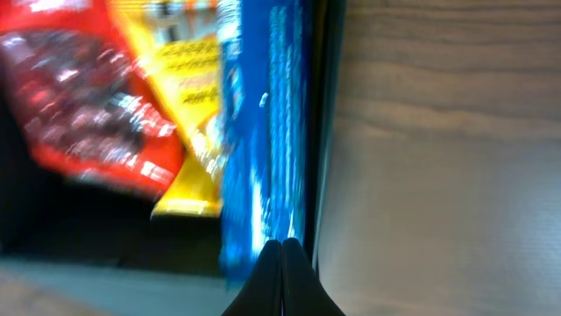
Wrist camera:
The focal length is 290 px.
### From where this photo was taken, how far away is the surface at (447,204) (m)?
0.223

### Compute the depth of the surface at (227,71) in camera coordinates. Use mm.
122

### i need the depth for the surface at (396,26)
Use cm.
17.3

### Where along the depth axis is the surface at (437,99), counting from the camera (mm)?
190

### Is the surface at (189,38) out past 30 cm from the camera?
no

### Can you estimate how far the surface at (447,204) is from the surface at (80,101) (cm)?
26.4

